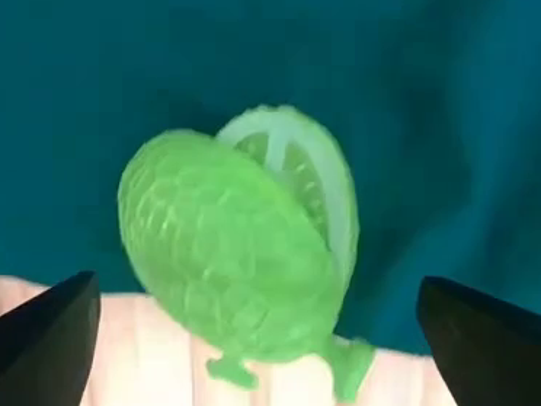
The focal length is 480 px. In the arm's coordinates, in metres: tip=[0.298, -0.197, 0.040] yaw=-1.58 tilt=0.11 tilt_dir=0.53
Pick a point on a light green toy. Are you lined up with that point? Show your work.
Light green toy: at (237, 246)
Spot straight below the gripper: (256, 294)
Gap right in the image ≈ -0.005 m
Gap up in the image ≈ 0.012 m
Image right, in the arm's axes = (cos(yaw), sin(yaw)) = (cos(-1.58), sin(-1.58)) = (-0.009, -1.000)
Image up, in the arm's axes = (-sin(yaw), cos(yaw)) = (1.000, -0.009)
Move = gap right * image right + gap up * image up = -0.005 * (-0.009, -1.000) + 0.012 * (1.000, -0.009) = (0.012, 0.005) m
Target = tip + move = (0.298, -0.197) + (0.012, 0.005) = (0.310, -0.192) m
Distance to move = sqrt(0.012^2 + 0.005^2) = 0.013 m
Lined up (within 0.02 m)? 0.013 < 0.02, so yes
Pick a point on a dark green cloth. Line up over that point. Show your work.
Dark green cloth: at (185, 50)
Spot straight below the gripper: (256, 294)
Gap right in the image ≈ -0.020 m
Gap up in the image ≈ 0.056 m
Image right, in the arm's axes = (cos(yaw), sin(yaw)) = (cos(-1.58), sin(-1.58)) = (-0.009, -1.000)
Image up, in the arm's axes = (-sin(yaw), cos(yaw)) = (1.000, -0.009)
Move = gap right * image right + gap up * image up = -0.020 * (-0.009, -1.000) + 0.056 * (1.000, -0.009) = (0.056, 0.019) m
Target = tip + move = (0.298, -0.197) + (0.056, 0.019) = (0.354, -0.178) m
Distance to move = sqrt(0.056^2 + 0.019^2) = 0.059 m
Lined up before the move (within 0.02 m)? 0.059 >= 0.02, so no
